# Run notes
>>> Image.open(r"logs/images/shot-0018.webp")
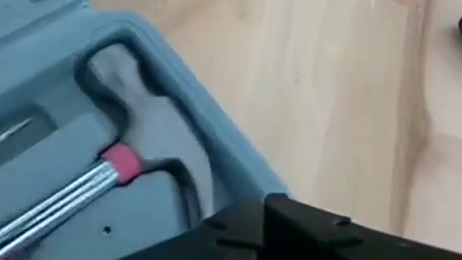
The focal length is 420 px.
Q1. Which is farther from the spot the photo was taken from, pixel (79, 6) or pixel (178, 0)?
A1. Pixel (178, 0)

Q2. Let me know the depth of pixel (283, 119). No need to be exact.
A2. 7 inches

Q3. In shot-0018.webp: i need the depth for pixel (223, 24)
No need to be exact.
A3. 8 inches

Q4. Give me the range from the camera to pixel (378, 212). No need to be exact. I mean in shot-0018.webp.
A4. 7 inches

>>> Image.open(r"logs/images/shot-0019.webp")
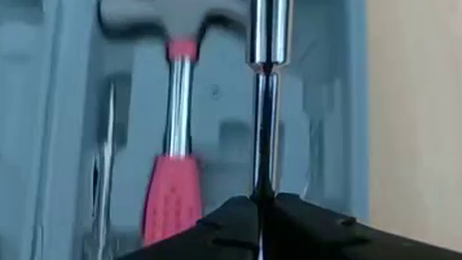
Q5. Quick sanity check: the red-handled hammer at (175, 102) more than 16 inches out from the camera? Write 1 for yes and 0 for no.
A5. 0

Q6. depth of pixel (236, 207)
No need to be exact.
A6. 4 inches

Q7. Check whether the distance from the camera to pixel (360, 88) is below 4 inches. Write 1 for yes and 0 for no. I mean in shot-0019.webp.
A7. 0

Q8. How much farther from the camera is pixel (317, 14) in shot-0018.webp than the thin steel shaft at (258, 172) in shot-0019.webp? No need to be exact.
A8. 4 inches

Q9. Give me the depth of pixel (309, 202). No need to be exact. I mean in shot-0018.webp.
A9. 7 inches

